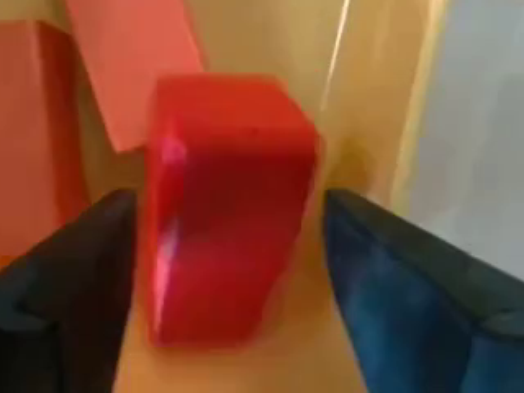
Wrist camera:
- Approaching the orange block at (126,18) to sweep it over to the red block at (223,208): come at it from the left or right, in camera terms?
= left
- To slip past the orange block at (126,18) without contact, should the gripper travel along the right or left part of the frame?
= right
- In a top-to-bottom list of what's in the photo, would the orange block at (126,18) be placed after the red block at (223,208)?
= no
